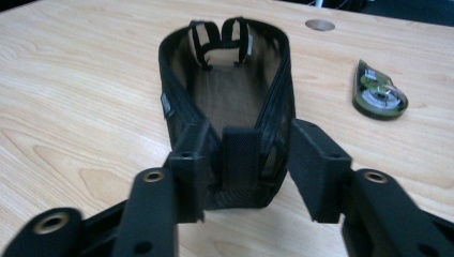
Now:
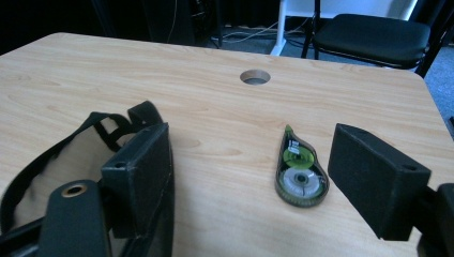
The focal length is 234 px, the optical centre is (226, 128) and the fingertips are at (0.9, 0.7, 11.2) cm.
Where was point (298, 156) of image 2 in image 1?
[375, 81]
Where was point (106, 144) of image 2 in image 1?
[196, 55]
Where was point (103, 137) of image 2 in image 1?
[196, 48]
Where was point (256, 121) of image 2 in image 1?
[327, 57]
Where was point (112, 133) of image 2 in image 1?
[203, 46]
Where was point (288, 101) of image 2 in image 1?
[356, 45]
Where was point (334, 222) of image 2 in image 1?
[411, 133]
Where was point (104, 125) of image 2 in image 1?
[198, 33]
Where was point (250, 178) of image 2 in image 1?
[327, 96]
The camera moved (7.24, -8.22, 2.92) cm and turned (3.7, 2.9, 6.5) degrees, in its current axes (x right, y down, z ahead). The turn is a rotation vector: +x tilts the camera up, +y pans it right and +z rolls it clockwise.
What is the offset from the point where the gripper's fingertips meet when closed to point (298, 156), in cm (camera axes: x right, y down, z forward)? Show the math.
Match in image 1: (375, 81)
Lens distortion: small
Without the rotation = (375, 81) rotated by (-3.7, -2.9, -6.5) degrees = (352, 83)
Disparity in y = 83 - 156 = -73 px
Pixels from centre = 83 - 128 = -45 px
Depth = (focal length × move down - pixels from centre × move ahead) / disparity = (234 × (-8.22) - (-45) × 2.92) / (-73) = (-1923.48 - (-131.4)) / (-73) = -1792.08 / (-73) = 24.5 cm
Right of the camera = (x - centre x) × depth / focal length = (298 - 226) × 24.5 / 234 = 7.5 cm
Down from the camera = (y - centre y) × depth / focal length = (156 - 128) × 24.5 / 234 = 2.9 cm
Offset = (right, down, depth) - fingertips = (7.5, 2.9, 24.5) - (0.9, 0.7, 11.2) = (6.6, 2.2, 13.3) cm
Between the fingers? no
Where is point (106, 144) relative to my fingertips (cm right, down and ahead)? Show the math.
Match in image 1: (196, 55)
Lens distortion: small
Without the rotation = (196, 55) rotated by (-3.7, -2.9, -6.5) degrees = (177, 75)
Disparity in x = 177 - 106 = 71 px
Pixels from centre = 177 - 226 = -49 px
Depth = (focal length × move right - pixels from centre × move ahead) / disparity = (234 × 7.24 - (-49) × 2.92) / 71 = (1694.16 - (-143.08)) / 71 = 1837.24 / 71 = 25.9 cm
Right of the camera ≈ -13.5 cm
Down from the camera ≈ 1.8 cm
Offset = (right, down, depth) - fingertips = (-13.5, 1.8, 25.9) - (0.9, 0.7, 11.2) = (-14.4, 1.1, 14.7) cm
Between the fingers? no
